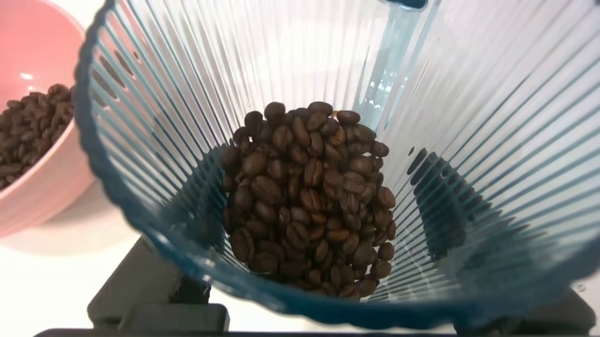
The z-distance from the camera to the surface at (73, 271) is 178 millimeters.
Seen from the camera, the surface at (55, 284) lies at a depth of 175 millimeters.
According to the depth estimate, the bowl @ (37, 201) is 148 millimeters from the camera.
